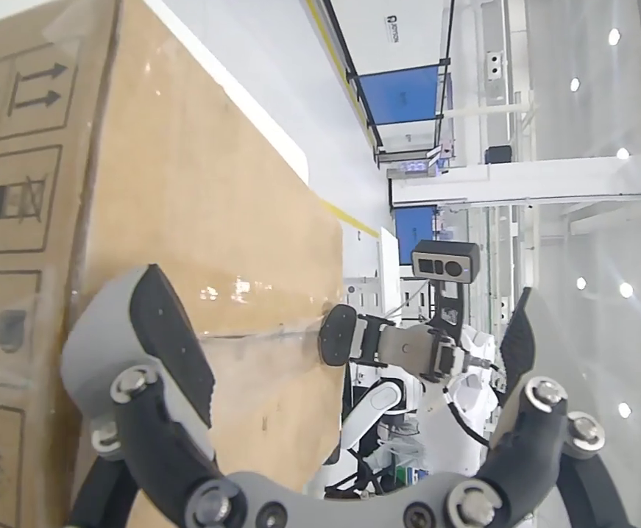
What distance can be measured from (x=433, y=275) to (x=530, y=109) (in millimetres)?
6762

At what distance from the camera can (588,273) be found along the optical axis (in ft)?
18.770

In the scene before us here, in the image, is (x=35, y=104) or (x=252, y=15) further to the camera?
(x=252, y=15)

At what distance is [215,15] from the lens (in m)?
1.527

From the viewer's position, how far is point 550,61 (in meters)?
5.435

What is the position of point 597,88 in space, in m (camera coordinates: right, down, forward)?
(4.063, -2.599, 4.762)

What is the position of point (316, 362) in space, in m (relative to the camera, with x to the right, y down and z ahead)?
(-0.003, 0.089, 0.315)

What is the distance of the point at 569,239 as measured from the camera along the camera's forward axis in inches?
233.97

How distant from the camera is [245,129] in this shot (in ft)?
0.644

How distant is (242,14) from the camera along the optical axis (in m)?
1.733

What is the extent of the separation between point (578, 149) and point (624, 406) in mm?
4072

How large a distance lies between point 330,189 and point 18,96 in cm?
312.9

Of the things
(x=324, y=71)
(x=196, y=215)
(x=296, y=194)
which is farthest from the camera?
(x=324, y=71)

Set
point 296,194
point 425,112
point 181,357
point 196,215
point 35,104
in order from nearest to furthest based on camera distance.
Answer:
point 181,357 < point 35,104 < point 196,215 < point 296,194 < point 425,112

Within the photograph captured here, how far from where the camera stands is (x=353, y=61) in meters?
3.522

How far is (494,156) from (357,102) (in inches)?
110.08

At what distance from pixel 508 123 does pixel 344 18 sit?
13.720ft

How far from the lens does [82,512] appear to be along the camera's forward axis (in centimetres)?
7.2

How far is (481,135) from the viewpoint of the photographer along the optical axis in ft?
19.089

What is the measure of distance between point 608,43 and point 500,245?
3.537m

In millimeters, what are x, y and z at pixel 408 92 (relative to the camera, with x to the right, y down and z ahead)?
(1000, -1970, 3975)

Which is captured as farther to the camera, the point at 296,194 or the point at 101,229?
the point at 296,194

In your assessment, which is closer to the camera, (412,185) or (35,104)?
(35,104)
